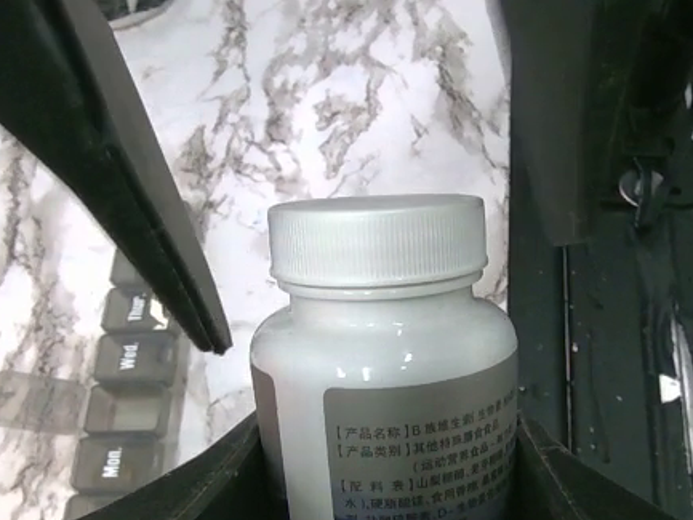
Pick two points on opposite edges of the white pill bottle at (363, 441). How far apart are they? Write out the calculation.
True size ~ 4.5 cm
Edge pixels: (263, 444), (514, 437)
Size in the image = sqrt((514 - 263)**2 + (444 - 437)**2) = 251 px
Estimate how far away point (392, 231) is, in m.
0.096
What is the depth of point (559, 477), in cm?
10.0
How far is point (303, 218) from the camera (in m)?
0.098
